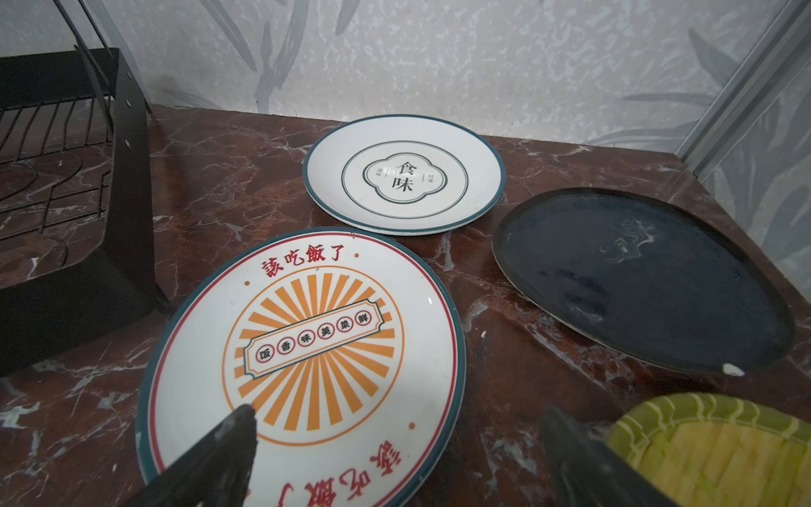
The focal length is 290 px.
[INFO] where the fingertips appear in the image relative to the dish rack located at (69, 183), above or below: below
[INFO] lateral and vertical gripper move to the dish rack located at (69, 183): 34.1 cm left, then 1.8 cm up
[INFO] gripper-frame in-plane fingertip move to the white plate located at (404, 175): 0.6 cm right, then 2.2 cm up
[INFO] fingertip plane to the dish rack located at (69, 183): 22.9 cm
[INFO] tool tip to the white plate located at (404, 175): 25.0 cm
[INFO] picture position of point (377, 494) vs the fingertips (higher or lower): lower
